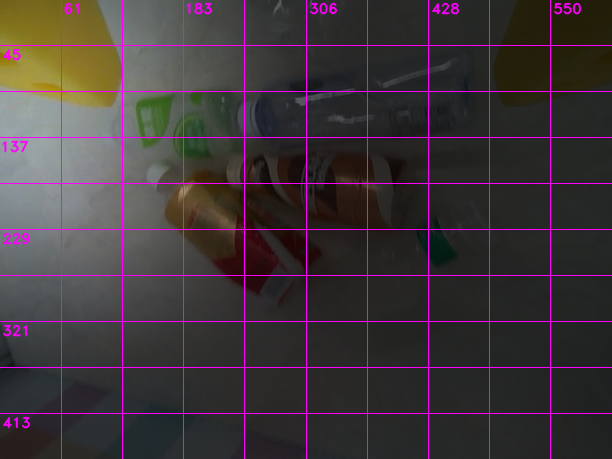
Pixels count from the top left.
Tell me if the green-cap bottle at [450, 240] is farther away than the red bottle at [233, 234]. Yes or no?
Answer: no
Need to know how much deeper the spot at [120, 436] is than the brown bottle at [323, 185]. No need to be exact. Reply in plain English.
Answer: Approximately 24 cm.
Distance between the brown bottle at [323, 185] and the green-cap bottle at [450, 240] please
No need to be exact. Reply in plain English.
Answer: That's roughly 10 cm.
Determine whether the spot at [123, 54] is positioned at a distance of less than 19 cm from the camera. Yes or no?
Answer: no
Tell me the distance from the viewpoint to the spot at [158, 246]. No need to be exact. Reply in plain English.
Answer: That's 45 cm.
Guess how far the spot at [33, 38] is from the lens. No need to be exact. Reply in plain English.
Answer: About 7 cm from the camera.
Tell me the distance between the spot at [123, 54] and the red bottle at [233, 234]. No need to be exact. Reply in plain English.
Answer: approx 23 cm
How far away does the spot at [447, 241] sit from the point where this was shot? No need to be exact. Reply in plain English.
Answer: 27 cm or so.
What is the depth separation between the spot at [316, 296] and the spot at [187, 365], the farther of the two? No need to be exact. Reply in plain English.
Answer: Roughly 11 cm farther from the camera.
